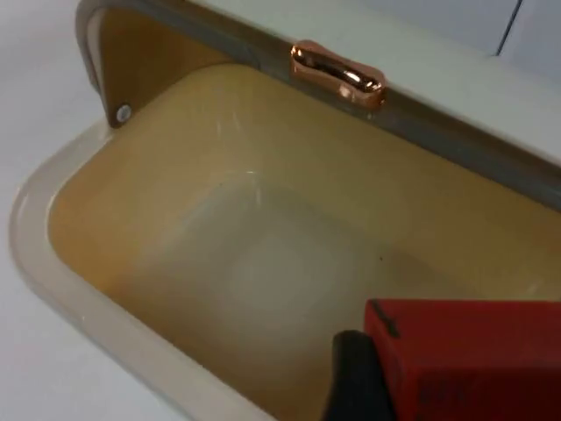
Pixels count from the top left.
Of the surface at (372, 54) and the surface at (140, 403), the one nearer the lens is the surface at (140, 403).
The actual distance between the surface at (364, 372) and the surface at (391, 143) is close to 33.2cm.
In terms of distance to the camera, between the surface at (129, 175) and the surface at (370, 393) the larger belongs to the surface at (129, 175).
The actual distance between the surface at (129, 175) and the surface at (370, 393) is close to 35.4cm.
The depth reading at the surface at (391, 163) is 41.9cm.
